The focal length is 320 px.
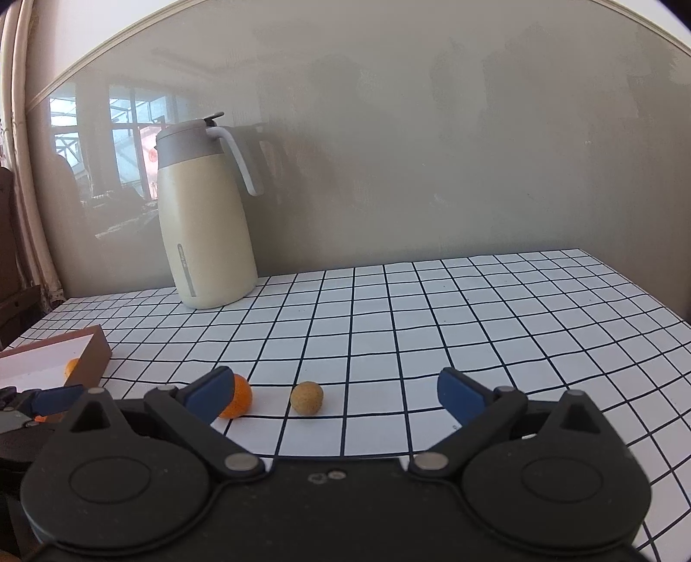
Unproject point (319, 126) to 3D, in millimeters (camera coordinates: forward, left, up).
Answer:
(462, 31, 266)

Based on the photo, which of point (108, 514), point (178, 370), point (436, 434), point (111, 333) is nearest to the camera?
point (108, 514)

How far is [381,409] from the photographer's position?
23.9 cm

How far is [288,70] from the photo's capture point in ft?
1.396

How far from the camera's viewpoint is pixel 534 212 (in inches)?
18.88

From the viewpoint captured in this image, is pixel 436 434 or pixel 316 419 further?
pixel 316 419

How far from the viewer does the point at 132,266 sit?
58.9 cm

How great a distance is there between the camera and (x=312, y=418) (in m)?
0.238

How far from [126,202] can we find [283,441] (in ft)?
1.910

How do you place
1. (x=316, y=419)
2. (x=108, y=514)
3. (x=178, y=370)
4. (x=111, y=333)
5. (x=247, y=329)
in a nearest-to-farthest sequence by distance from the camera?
(x=108, y=514)
(x=316, y=419)
(x=178, y=370)
(x=247, y=329)
(x=111, y=333)

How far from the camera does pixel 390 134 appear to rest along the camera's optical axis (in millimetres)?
458

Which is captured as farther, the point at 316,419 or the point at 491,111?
the point at 491,111

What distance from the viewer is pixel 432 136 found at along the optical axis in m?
0.452

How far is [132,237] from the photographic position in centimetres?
56.4

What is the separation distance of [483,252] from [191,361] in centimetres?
47.9

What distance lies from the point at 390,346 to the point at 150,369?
0.889 ft

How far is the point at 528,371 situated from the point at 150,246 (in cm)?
65.7

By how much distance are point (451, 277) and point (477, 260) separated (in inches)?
3.16

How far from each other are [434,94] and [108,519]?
0.559 meters

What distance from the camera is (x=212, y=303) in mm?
441

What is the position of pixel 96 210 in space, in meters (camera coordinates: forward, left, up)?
(0.545, 0.535, 0.184)

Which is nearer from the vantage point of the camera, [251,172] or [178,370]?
[178,370]

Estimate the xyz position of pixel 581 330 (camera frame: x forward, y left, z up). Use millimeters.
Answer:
(273, -260, -39)
